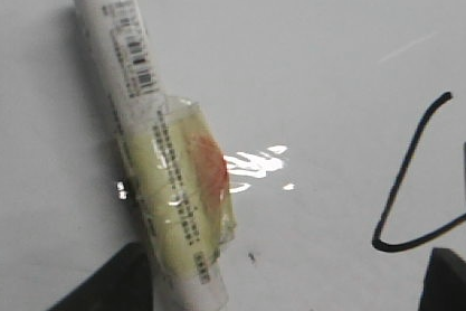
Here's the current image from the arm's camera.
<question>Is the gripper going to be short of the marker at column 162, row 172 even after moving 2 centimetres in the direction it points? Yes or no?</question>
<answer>Yes.</answer>
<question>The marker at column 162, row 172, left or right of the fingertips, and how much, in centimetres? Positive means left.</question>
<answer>+3.4</answer>
